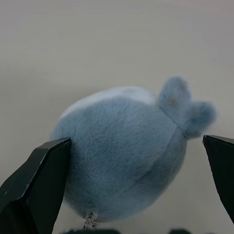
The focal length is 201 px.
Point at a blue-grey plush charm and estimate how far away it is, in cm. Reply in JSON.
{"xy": [121, 152], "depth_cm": 9.0}
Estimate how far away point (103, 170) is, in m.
0.090
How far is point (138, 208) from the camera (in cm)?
9.5
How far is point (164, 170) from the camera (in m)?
0.093
